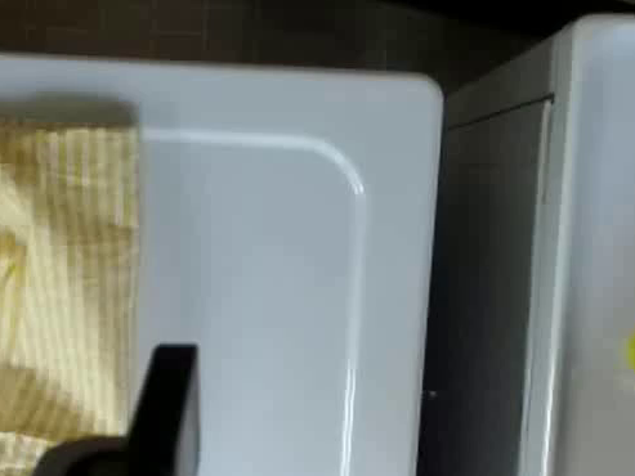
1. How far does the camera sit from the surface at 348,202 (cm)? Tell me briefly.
The camera sees the surface at 348,202 at a depth of 50.4 centimetres.
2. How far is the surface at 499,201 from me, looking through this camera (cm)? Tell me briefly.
The z-distance from the camera to the surface at 499,201 is 64.5 centimetres.
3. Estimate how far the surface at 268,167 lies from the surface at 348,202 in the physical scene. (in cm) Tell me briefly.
The surface at 348,202 and the surface at 268,167 sit about 4.6 centimetres from each other.
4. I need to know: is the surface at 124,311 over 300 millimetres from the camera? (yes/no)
yes
